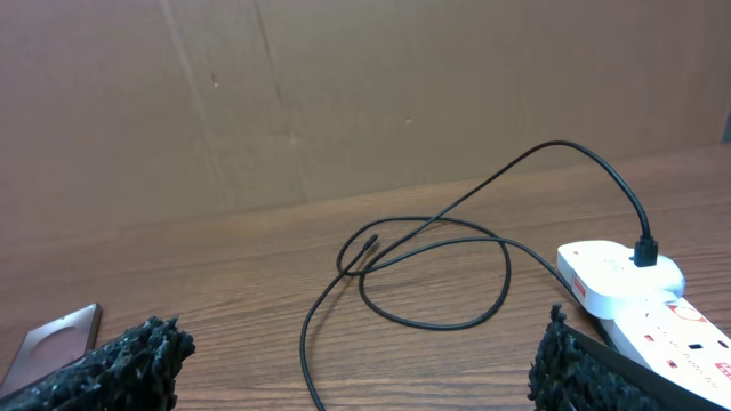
The straight-line distance between the gripper tips and the black plug at (645, 246) is 28.4 centimetres.
